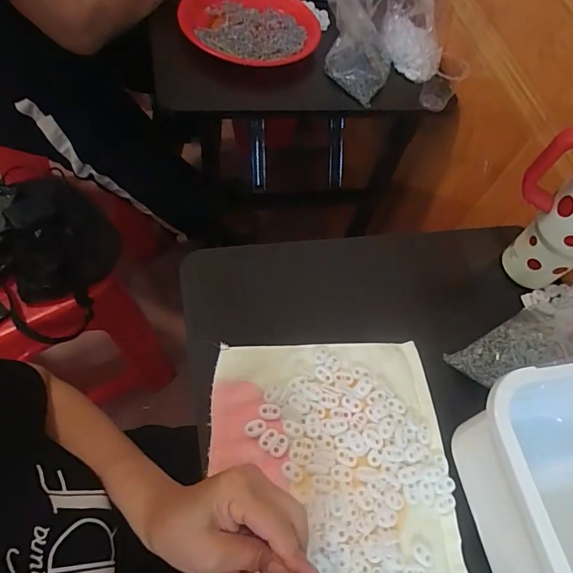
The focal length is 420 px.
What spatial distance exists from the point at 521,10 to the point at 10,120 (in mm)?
971

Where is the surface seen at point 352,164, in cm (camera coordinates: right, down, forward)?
(14.0, -25.8, 92.2)

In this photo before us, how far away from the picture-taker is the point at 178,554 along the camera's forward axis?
277mm

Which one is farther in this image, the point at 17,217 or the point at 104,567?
the point at 17,217

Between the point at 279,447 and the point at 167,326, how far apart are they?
36.65 inches

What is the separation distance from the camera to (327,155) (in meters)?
0.901

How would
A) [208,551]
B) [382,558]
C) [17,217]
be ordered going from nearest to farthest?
[208,551] < [382,558] < [17,217]

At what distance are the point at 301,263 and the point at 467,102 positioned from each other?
51.8 cm

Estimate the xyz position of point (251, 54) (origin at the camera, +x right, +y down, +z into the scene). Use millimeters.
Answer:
(-61, -397, 758)

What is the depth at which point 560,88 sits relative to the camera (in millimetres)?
574

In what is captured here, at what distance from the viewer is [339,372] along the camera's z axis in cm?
45.1

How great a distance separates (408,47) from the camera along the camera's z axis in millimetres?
806

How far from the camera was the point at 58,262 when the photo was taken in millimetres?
753

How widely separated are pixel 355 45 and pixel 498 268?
0.439m

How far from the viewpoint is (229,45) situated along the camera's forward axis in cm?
74.6

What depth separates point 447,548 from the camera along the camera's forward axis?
1.246ft

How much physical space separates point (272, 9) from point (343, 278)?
568 millimetres

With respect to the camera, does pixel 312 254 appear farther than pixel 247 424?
Yes

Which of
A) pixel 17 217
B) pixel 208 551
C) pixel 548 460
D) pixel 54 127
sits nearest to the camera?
pixel 208 551

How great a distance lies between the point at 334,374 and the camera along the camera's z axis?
449 mm

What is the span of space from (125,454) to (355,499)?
21.4cm

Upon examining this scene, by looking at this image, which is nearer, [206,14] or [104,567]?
[104,567]

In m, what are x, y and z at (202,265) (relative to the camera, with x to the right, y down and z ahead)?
(-0.104, -0.024, 0.526)
